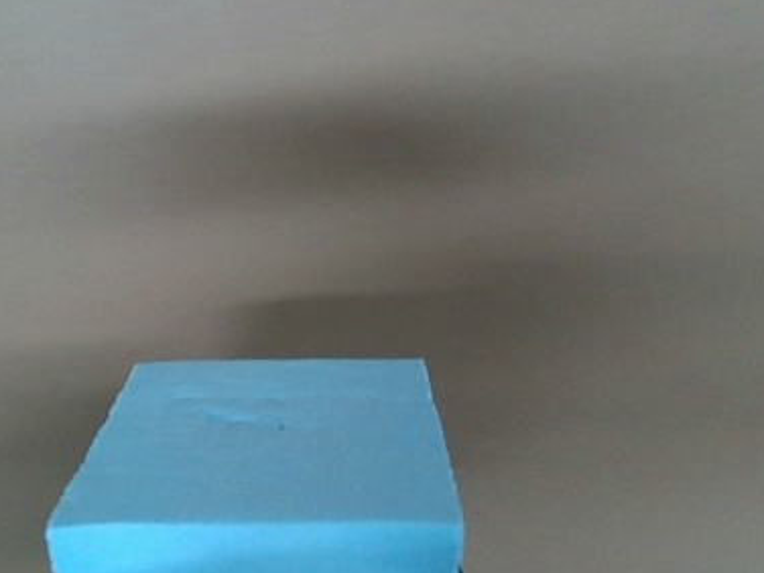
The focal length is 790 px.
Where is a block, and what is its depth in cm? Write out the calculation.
Pixel: (257, 527)
Opposite edges: (51, 557), (460, 557)
Apparent span = 460 - 51 = 409 px
Real span ≈ 6.6 cm
Depth = focal length × real span / apparent span = 790 × 6.6 / 409 = 12.7 cm
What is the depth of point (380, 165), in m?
0.238
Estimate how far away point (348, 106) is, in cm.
23.1
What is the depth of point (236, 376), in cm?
17.5
